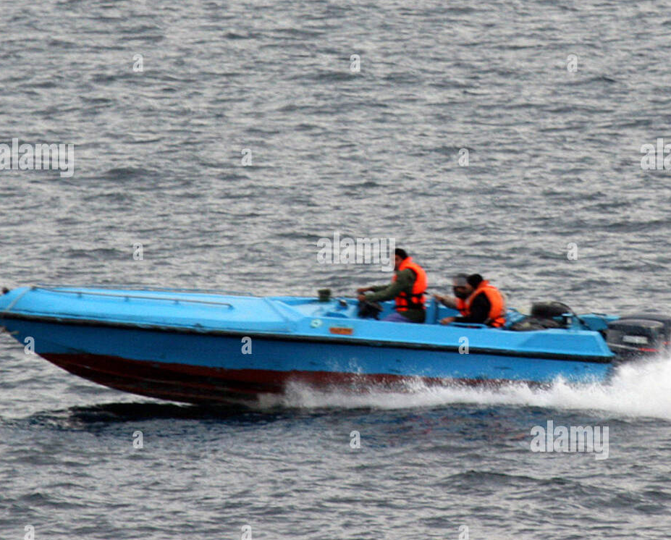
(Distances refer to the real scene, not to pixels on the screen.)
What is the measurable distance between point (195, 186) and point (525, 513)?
16926mm

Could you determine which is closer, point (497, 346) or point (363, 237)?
point (497, 346)

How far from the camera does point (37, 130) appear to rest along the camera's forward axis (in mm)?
36513

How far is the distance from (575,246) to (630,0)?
1778cm

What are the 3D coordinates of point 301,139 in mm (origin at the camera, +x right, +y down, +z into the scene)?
(-801, -3078, 35673)

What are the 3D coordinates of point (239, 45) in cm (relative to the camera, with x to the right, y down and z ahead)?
(-266, -627, 4229)

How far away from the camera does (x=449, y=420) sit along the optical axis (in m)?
20.2

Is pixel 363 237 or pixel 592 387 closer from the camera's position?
pixel 592 387

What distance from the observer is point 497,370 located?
2032 cm

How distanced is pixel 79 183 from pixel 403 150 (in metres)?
7.49

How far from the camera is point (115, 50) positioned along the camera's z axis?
42403 mm

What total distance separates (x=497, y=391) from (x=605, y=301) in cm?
618

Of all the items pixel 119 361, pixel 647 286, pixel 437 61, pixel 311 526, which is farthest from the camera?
pixel 437 61

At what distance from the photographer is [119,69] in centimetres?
4089

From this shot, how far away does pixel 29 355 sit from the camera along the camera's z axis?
79.9 ft

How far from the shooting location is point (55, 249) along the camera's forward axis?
2924 centimetres

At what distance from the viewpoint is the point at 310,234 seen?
1194 inches

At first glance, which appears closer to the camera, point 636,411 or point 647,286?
point 636,411

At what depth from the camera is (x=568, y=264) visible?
2807 cm

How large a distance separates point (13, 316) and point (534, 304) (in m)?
7.15

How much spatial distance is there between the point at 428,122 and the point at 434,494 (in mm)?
19584

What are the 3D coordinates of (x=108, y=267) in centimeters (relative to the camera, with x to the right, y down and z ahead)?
(-427, -5, 2845)

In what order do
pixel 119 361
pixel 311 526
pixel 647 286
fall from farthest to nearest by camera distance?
pixel 647 286
pixel 119 361
pixel 311 526
